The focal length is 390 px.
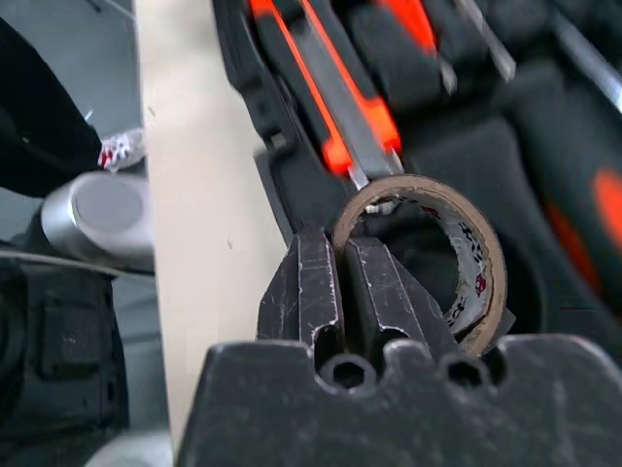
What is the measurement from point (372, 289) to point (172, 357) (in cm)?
11.5

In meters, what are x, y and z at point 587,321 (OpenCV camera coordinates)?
(0.076, 0.024, 0.103)

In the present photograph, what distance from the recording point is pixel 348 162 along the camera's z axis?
0.129m

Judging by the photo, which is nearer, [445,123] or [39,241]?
[445,123]

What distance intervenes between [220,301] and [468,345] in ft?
0.327

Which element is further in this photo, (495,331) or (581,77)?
(581,77)

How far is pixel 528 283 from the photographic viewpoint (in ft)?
0.368

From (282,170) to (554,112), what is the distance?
93mm

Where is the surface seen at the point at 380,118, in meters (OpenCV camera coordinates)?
(0.026, -0.040, 0.133)

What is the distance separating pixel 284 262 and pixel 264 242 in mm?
81

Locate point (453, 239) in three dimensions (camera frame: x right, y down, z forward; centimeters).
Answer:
(4.3, 0.2, 11.1)

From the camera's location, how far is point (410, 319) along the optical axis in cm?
6.3

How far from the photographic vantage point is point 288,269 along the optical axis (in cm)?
7.8

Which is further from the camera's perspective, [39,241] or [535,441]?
[39,241]

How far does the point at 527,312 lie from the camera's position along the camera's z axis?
110 millimetres

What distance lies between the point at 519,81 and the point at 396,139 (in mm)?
51

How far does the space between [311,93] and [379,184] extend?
60mm

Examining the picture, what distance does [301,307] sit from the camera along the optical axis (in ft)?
0.214

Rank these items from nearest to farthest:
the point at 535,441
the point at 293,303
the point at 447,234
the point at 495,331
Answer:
the point at 535,441 < the point at 293,303 < the point at 495,331 < the point at 447,234

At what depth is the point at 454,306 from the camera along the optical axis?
0.348ft

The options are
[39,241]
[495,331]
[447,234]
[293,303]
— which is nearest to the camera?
[293,303]

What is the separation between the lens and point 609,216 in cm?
11.1

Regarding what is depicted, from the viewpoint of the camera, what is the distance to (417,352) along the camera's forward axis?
0.052m
